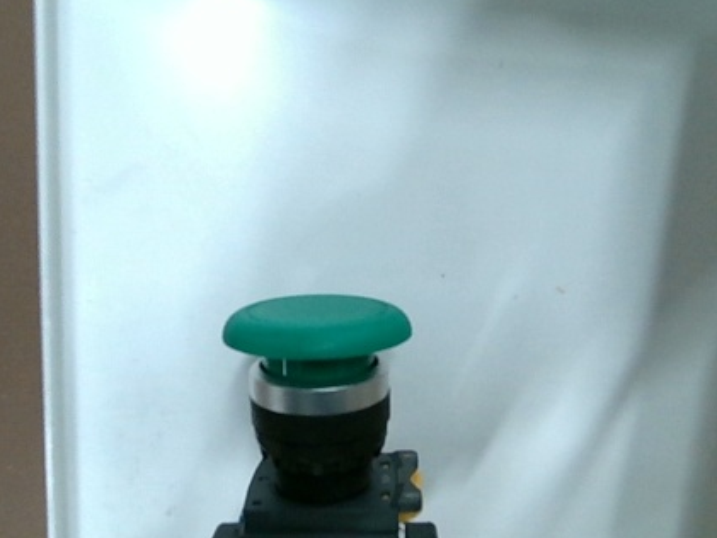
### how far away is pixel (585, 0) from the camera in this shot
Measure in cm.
~23.4 centimeters

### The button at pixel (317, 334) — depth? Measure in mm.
~140 millimeters

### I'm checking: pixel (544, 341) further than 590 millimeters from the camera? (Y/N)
N

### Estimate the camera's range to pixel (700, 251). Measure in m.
~0.245 meters

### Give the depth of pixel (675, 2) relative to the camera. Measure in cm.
~23.5 centimeters

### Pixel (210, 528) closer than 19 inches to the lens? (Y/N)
Y

